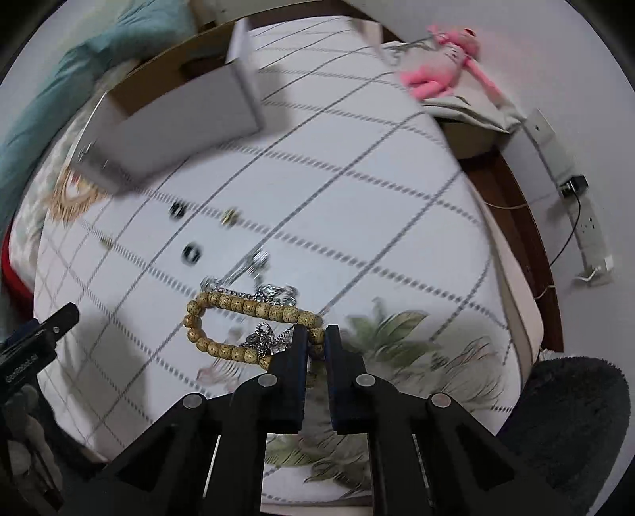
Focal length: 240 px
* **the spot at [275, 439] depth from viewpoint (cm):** 12.4
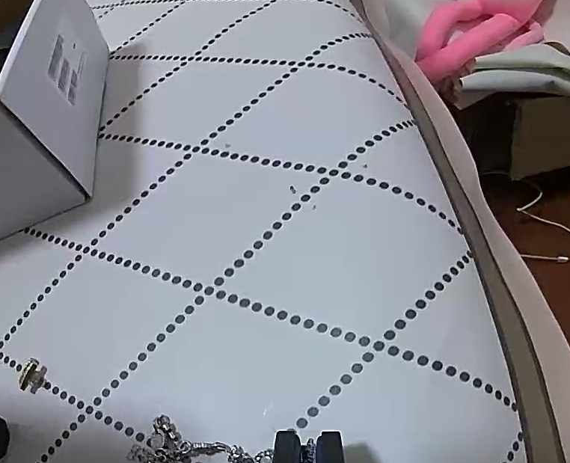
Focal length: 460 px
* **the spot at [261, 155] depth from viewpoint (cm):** 18.7
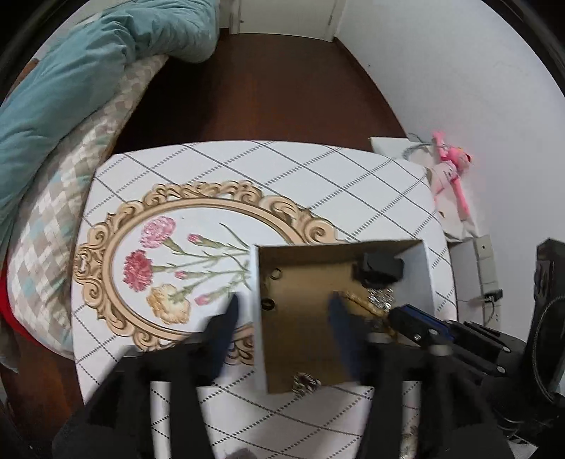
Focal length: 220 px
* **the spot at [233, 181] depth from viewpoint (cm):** 26.1
